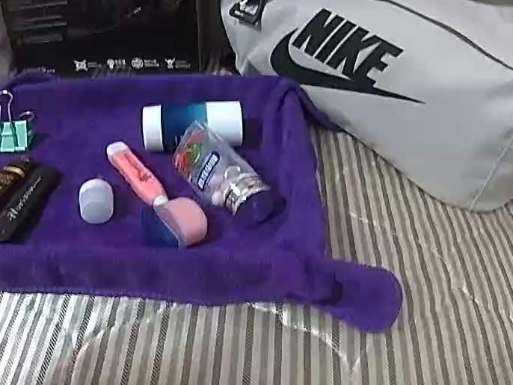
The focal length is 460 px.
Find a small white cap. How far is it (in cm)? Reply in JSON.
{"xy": [95, 202], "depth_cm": 29.4}
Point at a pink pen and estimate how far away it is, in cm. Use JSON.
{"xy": [140, 175], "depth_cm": 31.7}
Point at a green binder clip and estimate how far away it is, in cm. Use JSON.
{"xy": [9, 136], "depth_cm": 36.3}
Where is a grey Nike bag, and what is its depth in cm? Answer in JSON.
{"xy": [446, 50], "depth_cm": 25.0}
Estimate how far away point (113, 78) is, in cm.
37.7
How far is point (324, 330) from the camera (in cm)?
24.7
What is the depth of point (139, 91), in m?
0.379
